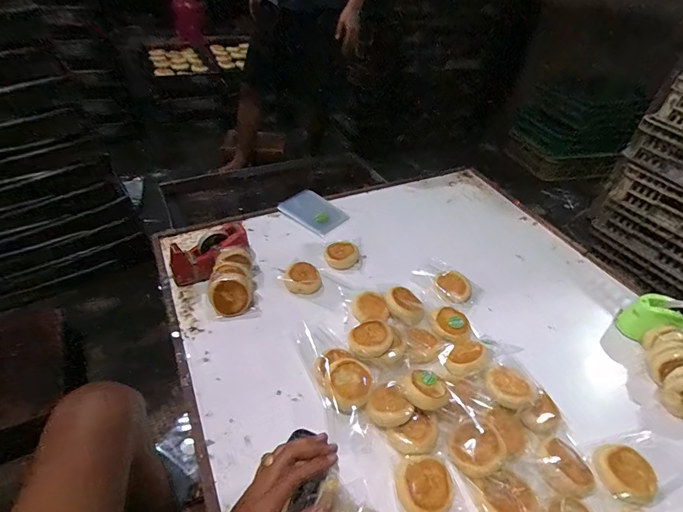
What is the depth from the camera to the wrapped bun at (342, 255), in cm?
109.0
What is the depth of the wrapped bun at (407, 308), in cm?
94.3
